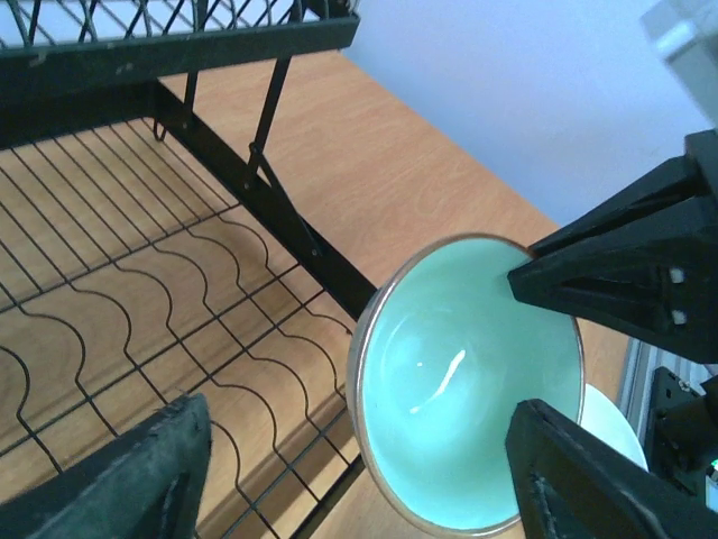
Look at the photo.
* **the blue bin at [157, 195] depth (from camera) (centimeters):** blue bin not found
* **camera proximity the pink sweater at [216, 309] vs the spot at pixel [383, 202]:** no pink sweater in this image
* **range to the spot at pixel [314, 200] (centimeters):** 53
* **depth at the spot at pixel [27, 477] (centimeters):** 27
